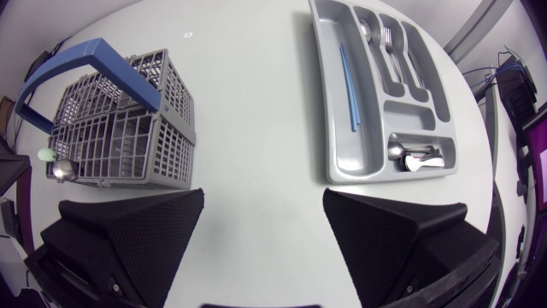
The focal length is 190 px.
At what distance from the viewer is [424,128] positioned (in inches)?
10.57

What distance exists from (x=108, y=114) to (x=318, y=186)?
276 millimetres

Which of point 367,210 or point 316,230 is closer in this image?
point 367,210

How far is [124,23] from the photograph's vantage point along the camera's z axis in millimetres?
381

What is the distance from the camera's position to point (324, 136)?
0.278 metres

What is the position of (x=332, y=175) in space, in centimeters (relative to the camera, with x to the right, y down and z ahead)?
(8.3, 3.9, 22.9)

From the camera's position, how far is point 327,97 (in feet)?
0.808

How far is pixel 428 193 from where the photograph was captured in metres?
0.248

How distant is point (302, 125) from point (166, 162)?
0.191 m

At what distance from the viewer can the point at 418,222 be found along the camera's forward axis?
42 millimetres

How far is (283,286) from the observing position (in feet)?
0.707

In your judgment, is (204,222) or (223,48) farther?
(223,48)

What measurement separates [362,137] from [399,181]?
99 millimetres

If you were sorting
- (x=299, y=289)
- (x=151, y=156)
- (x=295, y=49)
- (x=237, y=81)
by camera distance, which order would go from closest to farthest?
(x=151, y=156) → (x=299, y=289) → (x=237, y=81) → (x=295, y=49)

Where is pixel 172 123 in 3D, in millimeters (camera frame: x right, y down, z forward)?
(-99, -22, 188)

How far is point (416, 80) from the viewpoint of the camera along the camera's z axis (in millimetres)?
287

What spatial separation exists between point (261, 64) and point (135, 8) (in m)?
0.514

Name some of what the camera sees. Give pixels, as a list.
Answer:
- spoon (62, 169)
